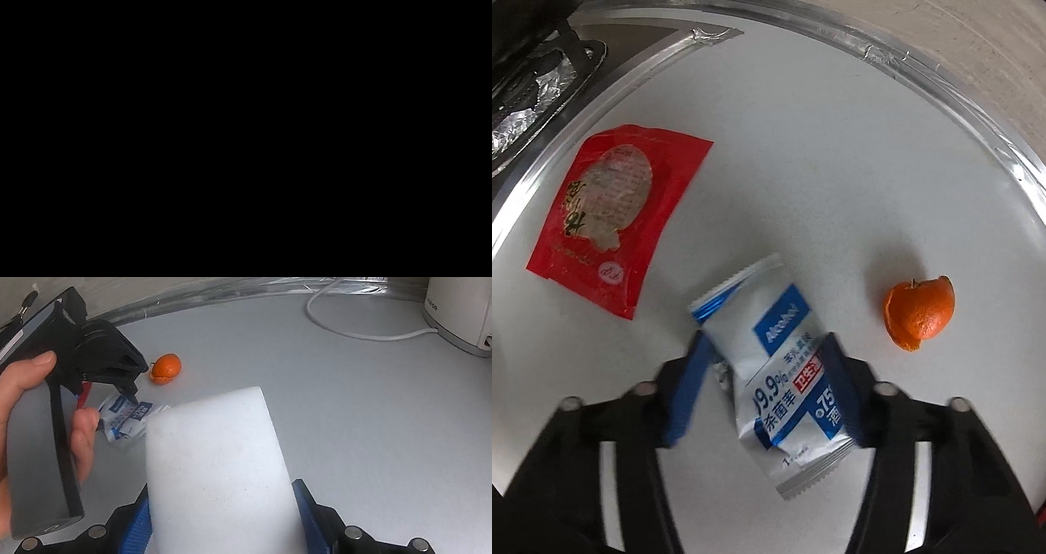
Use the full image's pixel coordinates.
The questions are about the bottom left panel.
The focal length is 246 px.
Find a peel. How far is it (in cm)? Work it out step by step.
Pixel: (166, 367)
Edge pixels: (152, 382), (178, 357)
Span in the image = √((178 − 152)² + (382 − 357)²) = 36 px
Actual span ≈ 4.4 cm
Depth = focal length × actual span ÷ span in the image = 246 × 4.4 ÷ 36 = 30.1 cm
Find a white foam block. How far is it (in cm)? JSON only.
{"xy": [225, 502], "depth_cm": 9.9}
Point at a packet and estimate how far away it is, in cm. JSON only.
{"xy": [125, 423], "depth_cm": 25.5}
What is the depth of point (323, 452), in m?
0.188
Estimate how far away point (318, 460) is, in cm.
18.5
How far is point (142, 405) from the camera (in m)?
0.269
